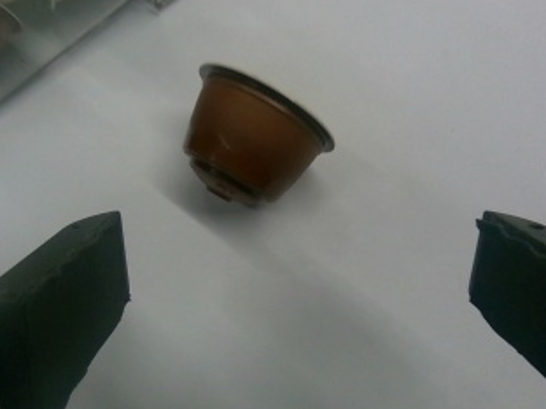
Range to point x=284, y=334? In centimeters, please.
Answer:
13.6 cm
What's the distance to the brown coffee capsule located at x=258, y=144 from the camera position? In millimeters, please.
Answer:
115 mm
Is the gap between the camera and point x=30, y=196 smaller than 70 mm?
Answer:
no
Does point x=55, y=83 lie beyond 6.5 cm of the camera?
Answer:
yes
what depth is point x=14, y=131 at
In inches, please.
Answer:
5.9 in
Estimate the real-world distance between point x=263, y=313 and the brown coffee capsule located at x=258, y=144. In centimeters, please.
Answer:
6.2 cm
